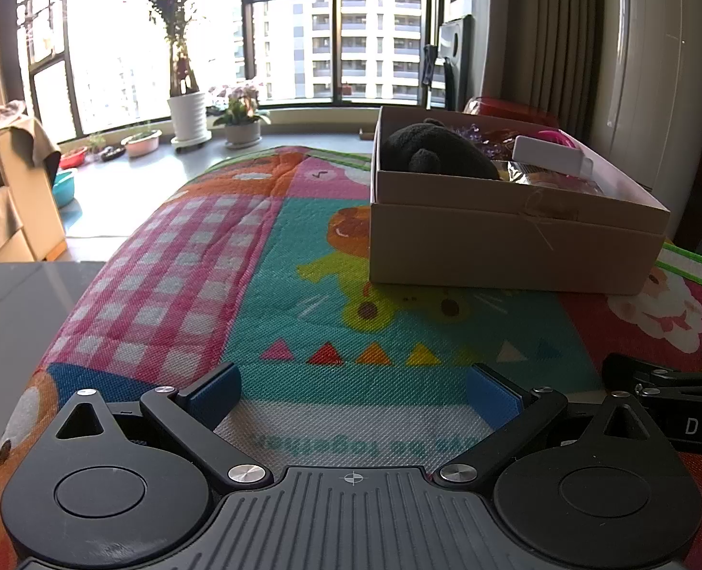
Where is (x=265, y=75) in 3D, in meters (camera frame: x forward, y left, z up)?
(2.562, 0.717, 1.747)

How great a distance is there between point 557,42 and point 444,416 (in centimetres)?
102.1

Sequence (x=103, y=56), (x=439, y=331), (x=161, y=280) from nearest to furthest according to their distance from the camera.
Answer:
1. (x=439, y=331)
2. (x=161, y=280)
3. (x=103, y=56)

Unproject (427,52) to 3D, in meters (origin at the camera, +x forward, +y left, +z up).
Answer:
(2.001, -0.514, 1.566)

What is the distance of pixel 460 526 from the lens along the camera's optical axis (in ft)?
0.150

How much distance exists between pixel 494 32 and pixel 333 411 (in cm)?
101.9

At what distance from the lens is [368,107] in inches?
97.54

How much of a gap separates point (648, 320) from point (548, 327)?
0.291 feet

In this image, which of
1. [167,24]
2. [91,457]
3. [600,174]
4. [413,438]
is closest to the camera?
[91,457]

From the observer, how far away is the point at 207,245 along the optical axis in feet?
0.774

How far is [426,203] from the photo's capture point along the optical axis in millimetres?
176

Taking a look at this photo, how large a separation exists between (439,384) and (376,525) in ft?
0.361

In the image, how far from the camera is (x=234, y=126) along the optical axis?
2327 mm

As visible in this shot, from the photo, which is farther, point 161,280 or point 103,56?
point 103,56

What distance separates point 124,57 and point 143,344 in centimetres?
367.0

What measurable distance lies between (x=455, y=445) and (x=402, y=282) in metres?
0.104

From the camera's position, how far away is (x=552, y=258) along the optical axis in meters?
0.182

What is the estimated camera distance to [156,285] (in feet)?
0.651

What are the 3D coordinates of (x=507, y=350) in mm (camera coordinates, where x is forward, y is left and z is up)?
(166, -79, -33)

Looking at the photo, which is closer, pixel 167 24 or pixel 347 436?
pixel 347 436

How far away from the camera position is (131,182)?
76.91 inches

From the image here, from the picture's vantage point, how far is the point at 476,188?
0.168 m

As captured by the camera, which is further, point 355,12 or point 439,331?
point 355,12
